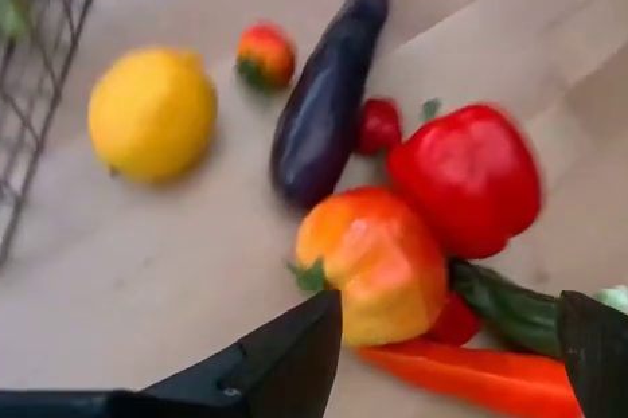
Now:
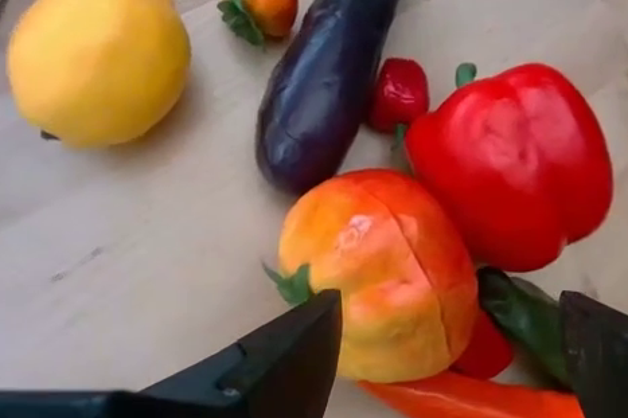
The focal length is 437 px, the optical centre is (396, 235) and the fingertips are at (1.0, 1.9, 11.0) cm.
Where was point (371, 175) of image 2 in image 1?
[363, 191]
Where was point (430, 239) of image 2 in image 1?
[409, 237]
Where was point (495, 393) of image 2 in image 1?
[467, 356]
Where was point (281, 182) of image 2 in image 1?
[293, 198]
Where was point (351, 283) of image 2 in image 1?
[353, 270]
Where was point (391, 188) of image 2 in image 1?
[378, 200]
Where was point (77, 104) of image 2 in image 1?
[142, 147]
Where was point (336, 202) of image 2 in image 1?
[339, 212]
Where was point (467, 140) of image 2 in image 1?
[432, 163]
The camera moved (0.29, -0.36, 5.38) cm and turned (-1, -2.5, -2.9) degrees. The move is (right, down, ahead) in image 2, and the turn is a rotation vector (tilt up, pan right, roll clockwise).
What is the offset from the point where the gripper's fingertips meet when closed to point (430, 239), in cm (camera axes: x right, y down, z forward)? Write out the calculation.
Same point in image 1: (409, 237)
Lens distortion: small
Corrected for the turn = (409, 237) rotated by (1, 2.5, 2.9) degrees = (428, 231)
Parallax in y = 231 - 239 = -8 px, too small to triangulate
Depth by eye: about 14.2 cm
Right of the camera = (x - centre x) * depth / focal length = (430 - 396) * 14.2 / 437 = 1.1 cm
Down from the camera = (y - centre y) * depth / focal length = (239 - 235) * 14.2 / 437 = 0.1 cm
Offset = (right, down, depth) - fingertips = (1.1, 0.1, 14.2) - (1.0, 1.9, 11.0) = (0.1, -1.8, 3.2) cm
Between the fingers? no
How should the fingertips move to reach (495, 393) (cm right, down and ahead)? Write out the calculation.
Same point in image 1: (467, 356)
Lens distortion: small
Corrected for the turn = (467, 356) rotated by (1, 2.5, 2.9) degrees = (480, 353)
Parallax in y = 353 - 393 = -40 px
Pixels from centre = 353 - 235 = 118 px
Depth = (focal length * move down - pixels from centre * move ahead) / parallax = (437 * (-0.36) - 118 * 5.38) / (-40) = (-157.32 - 634.84) / (-40) = -792.16 / (-40) = 19.8 cm
Right of the camera = (x - centre x) * depth / focal length = (495 - 396) * 19.8 / 437 = 4.5 cm
Down from the camera = (y - centre y) * depth / focal length = (393 - 235) * 19.8 / 437 = 7.2 cm
Offset = (right, down, depth) - fingertips = (4.5, 7.2, 19.8) - (1.0, 1.9, 11.0) = (3.5, 5.3, 8.8) cm
Between the fingers? no
